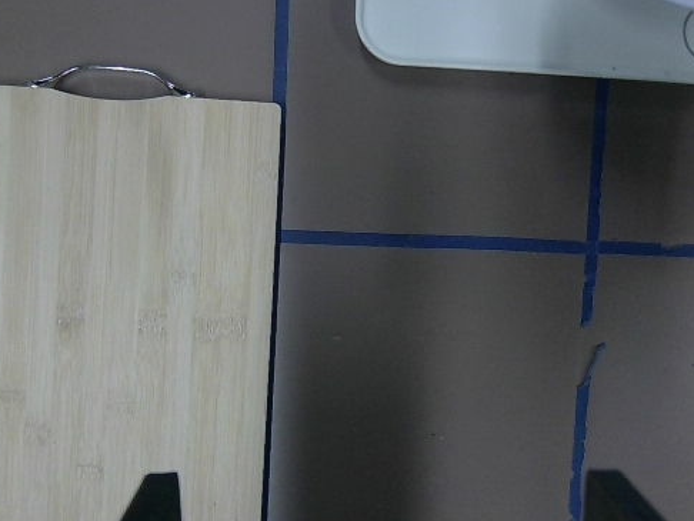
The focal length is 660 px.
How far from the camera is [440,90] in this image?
48.7 centimetres

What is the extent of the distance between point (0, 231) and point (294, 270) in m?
0.208

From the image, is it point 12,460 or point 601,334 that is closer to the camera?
point 12,460

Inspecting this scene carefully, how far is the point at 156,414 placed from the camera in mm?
473

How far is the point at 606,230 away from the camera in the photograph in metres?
0.505

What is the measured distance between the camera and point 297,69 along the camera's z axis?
0.476 meters

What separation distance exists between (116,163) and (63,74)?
0.074 m

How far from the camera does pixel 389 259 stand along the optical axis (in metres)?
0.492

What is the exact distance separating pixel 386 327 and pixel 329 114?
16.3cm

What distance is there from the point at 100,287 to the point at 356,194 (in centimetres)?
19.5

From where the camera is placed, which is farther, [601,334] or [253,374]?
[601,334]

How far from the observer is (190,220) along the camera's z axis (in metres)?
0.466

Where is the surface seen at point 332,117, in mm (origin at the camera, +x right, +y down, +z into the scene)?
(-11, -105, 481)

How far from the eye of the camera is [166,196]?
1.520 feet

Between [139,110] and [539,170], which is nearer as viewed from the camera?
[139,110]

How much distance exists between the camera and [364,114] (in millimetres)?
483

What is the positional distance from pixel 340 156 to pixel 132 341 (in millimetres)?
201

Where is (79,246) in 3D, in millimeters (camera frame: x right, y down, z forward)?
(-189, -10, 460)

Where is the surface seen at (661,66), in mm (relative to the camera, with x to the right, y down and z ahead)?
(235, -145, 498)

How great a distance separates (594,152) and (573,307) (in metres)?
0.118

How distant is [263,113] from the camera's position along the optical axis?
18.38 inches
